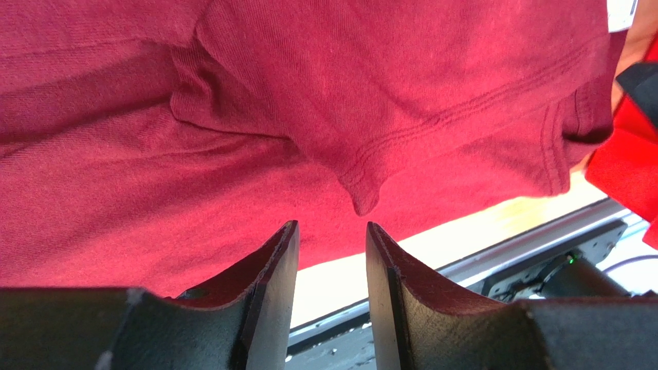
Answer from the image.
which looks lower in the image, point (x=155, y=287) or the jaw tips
In the image, point (x=155, y=287) appears lower than the jaw tips.

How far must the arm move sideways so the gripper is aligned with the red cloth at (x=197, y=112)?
Approximately 5.0 centimeters to the left.

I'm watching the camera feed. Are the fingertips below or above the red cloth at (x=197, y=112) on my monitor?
The fingertips appear below the red cloth at (x=197, y=112) in the photo.

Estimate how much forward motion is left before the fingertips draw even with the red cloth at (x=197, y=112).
Around 2.0 centimeters to go.

